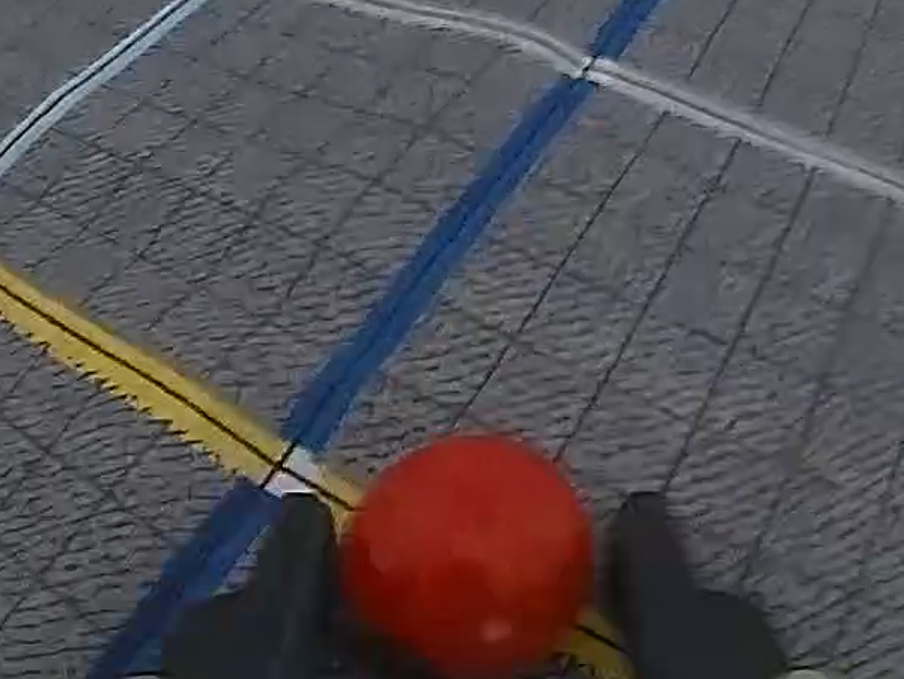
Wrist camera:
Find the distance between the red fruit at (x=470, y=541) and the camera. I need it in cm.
In camera coordinates, the red fruit at (x=470, y=541) has a depth of 10.6 cm.

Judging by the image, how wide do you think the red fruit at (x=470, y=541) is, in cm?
Width-wise, the red fruit at (x=470, y=541) comes in at 3.0 cm.

